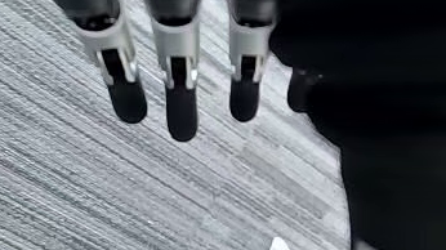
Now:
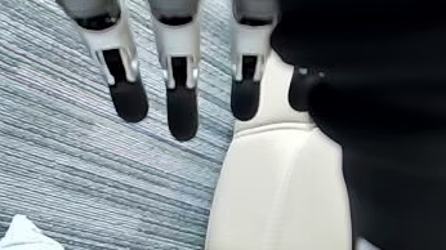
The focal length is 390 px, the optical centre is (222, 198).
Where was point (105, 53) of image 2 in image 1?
on the gripper
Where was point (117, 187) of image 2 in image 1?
out of view
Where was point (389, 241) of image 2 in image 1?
on the gripper
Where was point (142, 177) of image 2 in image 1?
out of view
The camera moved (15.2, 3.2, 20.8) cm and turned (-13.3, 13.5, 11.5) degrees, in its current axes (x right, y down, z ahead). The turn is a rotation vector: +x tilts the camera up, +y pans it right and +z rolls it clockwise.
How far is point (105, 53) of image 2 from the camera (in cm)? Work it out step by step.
In image 1: it moves with the camera, so can't triangulate
Estimated depth ≈ 14.0 cm
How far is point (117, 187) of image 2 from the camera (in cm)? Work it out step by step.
In image 1: out of view, so can't triangulate
Estimated depth ≈ 54.9 cm
